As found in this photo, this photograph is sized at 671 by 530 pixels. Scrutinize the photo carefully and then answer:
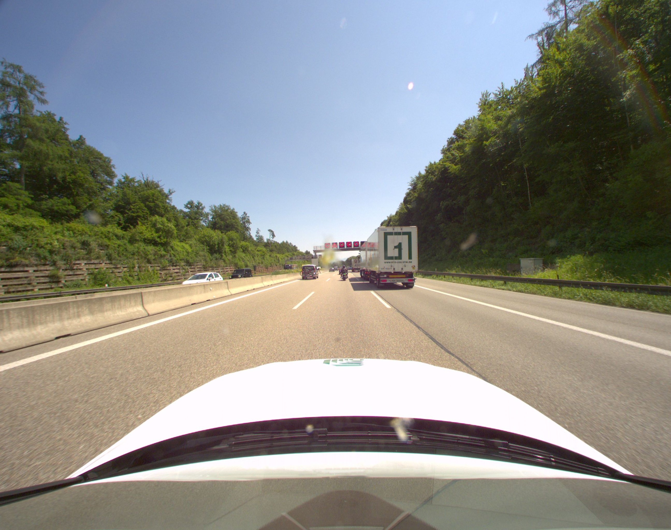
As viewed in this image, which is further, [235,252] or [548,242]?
[235,252]

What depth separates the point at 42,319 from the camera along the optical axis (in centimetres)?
545

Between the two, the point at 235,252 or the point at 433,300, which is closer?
the point at 433,300

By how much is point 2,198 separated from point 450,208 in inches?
2775

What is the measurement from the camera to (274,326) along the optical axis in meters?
6.35

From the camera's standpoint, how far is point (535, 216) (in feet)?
82.6

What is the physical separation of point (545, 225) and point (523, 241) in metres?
2.66

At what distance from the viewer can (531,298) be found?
34.9ft

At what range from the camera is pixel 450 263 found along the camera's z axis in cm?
3104

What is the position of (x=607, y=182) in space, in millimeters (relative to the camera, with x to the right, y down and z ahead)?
(16436, -4887, 15415)

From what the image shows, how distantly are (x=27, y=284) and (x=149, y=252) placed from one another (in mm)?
15941

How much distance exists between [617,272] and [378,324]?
1288cm

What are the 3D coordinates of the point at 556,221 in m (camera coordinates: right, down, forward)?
(19.08, -3.62, 22.18)

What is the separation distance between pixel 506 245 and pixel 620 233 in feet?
31.2

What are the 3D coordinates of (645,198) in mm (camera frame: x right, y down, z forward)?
(17333, -3666, 14268)

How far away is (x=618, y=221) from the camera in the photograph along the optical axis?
15.8 metres

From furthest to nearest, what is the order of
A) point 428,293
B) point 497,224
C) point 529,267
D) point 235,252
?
point 235,252, point 497,224, point 529,267, point 428,293

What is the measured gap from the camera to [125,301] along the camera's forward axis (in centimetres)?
755

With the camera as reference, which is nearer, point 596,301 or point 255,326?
point 255,326

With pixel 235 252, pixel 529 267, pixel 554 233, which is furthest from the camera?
pixel 235 252

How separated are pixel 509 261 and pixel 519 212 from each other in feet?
37.0

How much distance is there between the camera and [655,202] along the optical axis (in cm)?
1474

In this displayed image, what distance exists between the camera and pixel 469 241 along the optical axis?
33241mm
